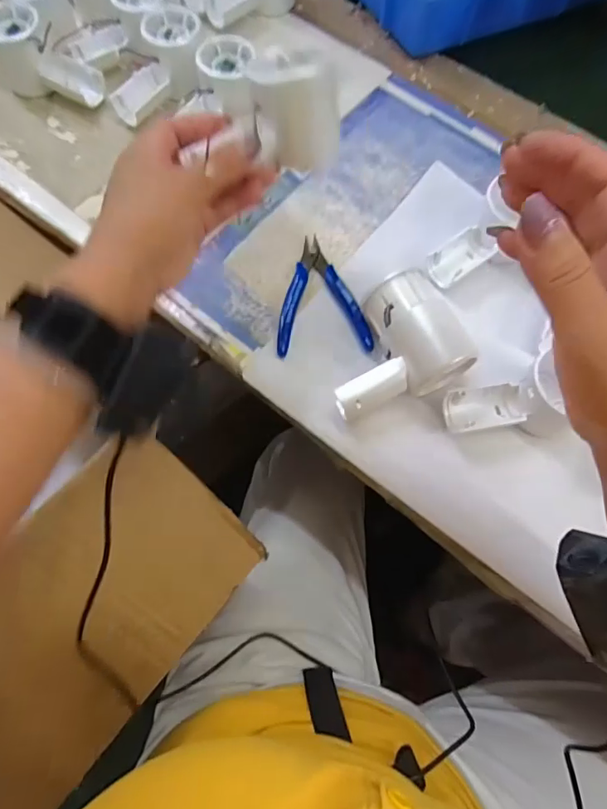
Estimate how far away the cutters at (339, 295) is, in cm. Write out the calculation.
Edges: (306, 237), (371, 352)
Physical size ≈ 11.5 cm
Apparent size = √((371 - 306)² + (352 - 237)²) = 132 px
Focal length ≈ 470 px
Distance from the camera = focal length × physical size / apparent size = 470 × 11.5 / 132 = 40.9 cm
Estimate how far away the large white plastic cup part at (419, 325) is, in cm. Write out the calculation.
Edges: (387, 278), (450, 380)
Physical size ≈ 9.5 cm
Apparent size = √((450 - 387)² + (380 - 278)²) = 120 px
Distance from the camera = focal length × physical size / apparent size = 470 × 9.5 / 120 = 37.2 cm
